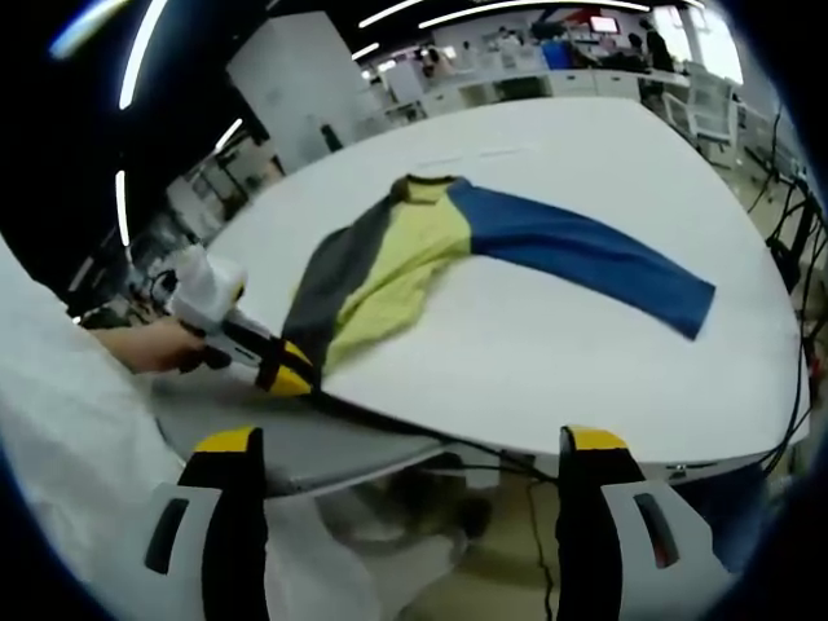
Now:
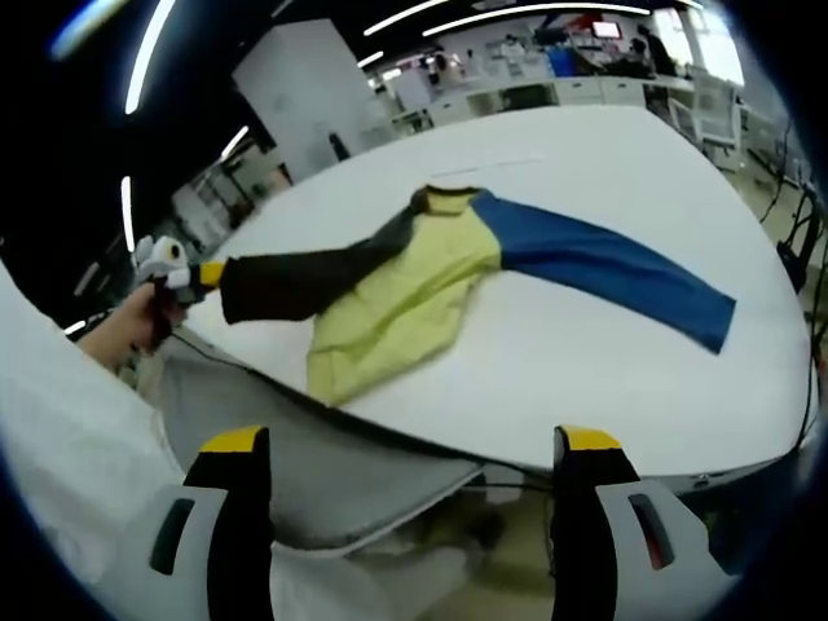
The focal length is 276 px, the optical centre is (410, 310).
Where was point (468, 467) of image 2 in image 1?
[431, 443]
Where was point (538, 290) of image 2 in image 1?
[505, 273]
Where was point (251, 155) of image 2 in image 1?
[245, 148]
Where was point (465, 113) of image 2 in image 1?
[457, 104]
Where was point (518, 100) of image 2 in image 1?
[512, 91]
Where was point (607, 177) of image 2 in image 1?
[587, 166]
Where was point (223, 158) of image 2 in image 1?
[217, 150]
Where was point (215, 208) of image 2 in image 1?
[209, 201]
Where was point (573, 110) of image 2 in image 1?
[564, 102]
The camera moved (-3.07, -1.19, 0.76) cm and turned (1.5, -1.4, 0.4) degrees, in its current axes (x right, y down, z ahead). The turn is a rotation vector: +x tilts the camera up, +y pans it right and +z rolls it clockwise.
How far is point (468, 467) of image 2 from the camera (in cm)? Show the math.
Match in image 1: (431, 443)
Lens distortion: too large to triangulate
Depth by eye ≈ 20.4 cm
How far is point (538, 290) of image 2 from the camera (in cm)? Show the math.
Match in image 1: (505, 273)
Lens distortion: too large to triangulate
Depth by eye ≈ 28.8 cm
